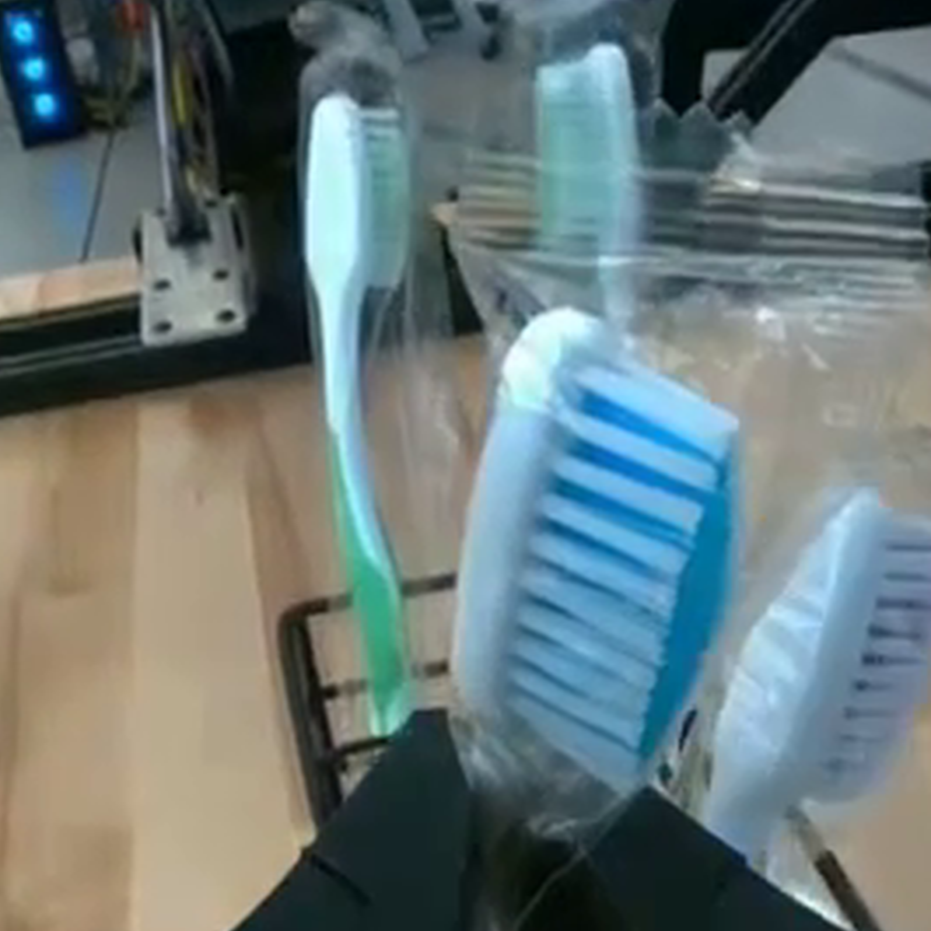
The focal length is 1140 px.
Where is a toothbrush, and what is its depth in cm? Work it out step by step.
Location: (596, 554)
Edge pixels: (556, 749), (639, 366)
Apparent span = sqrt((639 - 556)^2 + (749 - 366)^2) = 392 px
Real span: about 2.9 cm
Distance from the camera = focal length * real span / apparent span = 1140 * 2.9 / 392 = 8.4 cm
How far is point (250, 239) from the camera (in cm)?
55.0
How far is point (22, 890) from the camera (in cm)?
32.5
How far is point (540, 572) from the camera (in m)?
0.08
